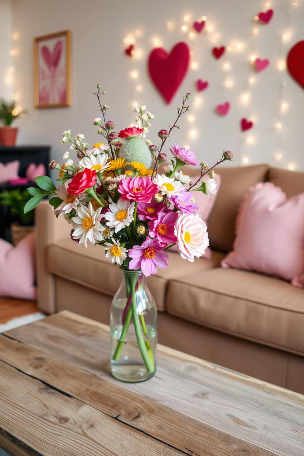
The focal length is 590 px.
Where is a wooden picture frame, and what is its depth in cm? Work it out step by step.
Location: (53, 70)
Opposite edges: (52, 106), (54, 33)
Size in the image = √((54 - 52)² + (106 - 33)²) = 73 px
Actual size ≈ 41.1 cm
Depth = focal length × actual size / size in the image = 590 × 41.1 / 73 = 332.2 cm
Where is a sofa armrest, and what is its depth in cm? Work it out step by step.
Location: (43, 240)
Opposite edges: (45, 312), (47, 201)
Size in the image = √((47 - 45)² + (312 - 201)²) = 111 px
Actual size ≈ 45.8 cm
Depth = focal length × actual size / size in the image = 590 × 45.8 / 111 = 243.4 cm
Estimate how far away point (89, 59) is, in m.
3.111
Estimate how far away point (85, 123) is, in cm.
319.1
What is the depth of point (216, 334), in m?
1.928
